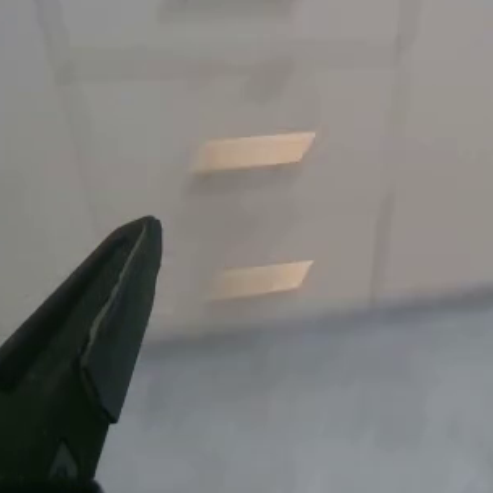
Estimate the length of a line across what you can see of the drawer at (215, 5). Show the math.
True span ≈ 37.2 cm
Edge pixels: (58, 5), (398, 5)
Span in the image = 398 - 58 = 340 px
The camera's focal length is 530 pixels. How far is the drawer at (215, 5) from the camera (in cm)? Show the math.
Distance from the camera = focal length · true span / span in the image = 530 · 37.2 / 340 = 58.0 cm
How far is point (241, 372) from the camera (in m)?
0.930
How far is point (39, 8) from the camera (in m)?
0.532
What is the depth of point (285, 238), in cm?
78.1
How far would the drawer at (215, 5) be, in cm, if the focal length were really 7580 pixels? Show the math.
Distance from the camera = focal length · true span / span in the image = 7580 · 37.2 / 340 = 829.3 cm
